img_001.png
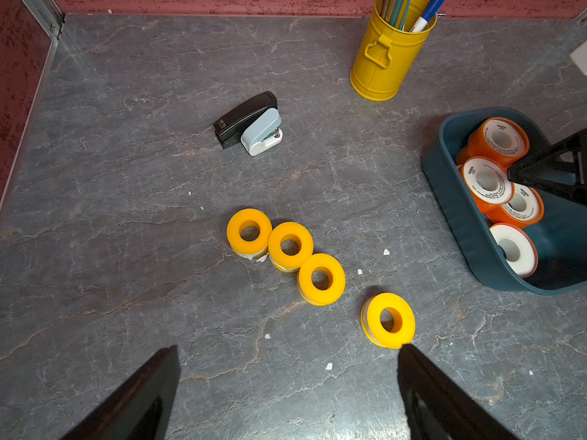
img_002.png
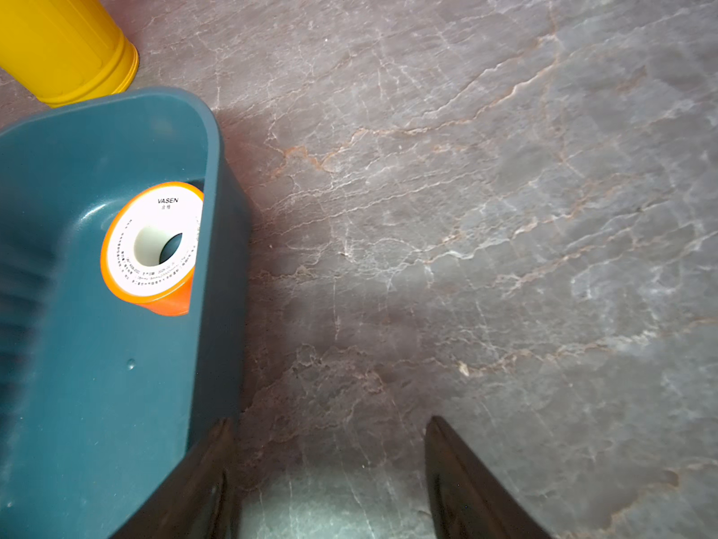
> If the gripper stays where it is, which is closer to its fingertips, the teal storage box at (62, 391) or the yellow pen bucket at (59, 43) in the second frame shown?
teal storage box
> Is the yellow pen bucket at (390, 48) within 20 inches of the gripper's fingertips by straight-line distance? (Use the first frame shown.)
Yes.
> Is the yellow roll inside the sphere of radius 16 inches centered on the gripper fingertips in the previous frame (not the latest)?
Yes.
